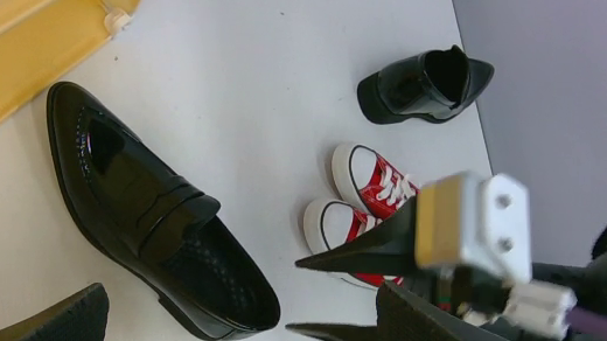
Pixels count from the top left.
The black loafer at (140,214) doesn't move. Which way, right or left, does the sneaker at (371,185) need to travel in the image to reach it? Left
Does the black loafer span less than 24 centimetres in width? Yep
